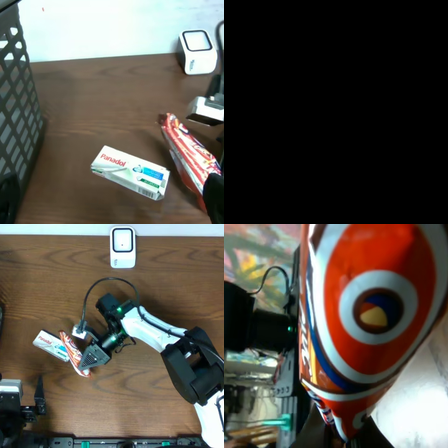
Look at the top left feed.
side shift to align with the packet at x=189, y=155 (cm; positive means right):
10.1
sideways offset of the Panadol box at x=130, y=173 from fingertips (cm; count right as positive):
3.1
